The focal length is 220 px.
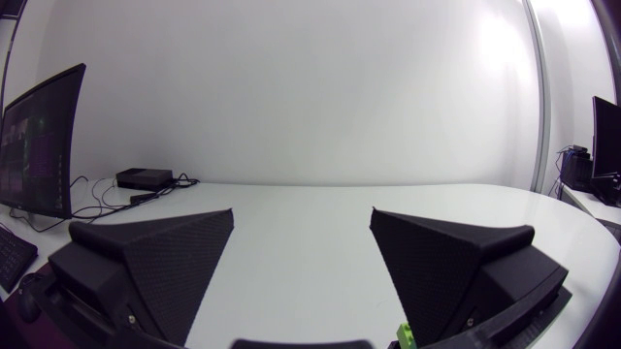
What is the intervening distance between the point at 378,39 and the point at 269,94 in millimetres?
451

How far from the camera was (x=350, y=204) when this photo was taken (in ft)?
2.052

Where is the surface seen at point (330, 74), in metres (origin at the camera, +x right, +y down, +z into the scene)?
(0.104, -0.287, 0.717)

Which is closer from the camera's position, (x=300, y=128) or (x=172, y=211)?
(x=172, y=211)

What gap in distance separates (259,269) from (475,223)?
0.552 m

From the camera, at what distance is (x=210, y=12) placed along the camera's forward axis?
66.0 cm

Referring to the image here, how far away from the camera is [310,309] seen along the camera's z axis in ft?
0.820

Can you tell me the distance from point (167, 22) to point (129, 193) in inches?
27.22

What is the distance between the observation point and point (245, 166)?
0.787 metres

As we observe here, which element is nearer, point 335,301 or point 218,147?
point 335,301

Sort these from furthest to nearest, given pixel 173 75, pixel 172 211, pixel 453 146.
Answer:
pixel 453 146
pixel 173 75
pixel 172 211

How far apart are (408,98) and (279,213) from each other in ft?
1.993

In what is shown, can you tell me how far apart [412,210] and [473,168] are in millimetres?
532

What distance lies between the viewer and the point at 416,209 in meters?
0.560

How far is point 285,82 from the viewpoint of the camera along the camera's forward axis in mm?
725

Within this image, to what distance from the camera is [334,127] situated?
0.756m

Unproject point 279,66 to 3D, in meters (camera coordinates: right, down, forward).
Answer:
(-0.070, -0.314, 0.712)

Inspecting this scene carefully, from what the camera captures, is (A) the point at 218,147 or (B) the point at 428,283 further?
(A) the point at 218,147

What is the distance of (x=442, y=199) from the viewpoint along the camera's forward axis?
628mm

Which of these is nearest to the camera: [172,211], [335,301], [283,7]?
[335,301]

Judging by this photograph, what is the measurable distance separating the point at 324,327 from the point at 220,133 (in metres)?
0.700

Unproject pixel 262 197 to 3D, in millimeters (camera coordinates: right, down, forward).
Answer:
(-118, 124, 676)

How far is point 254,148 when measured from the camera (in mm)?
773
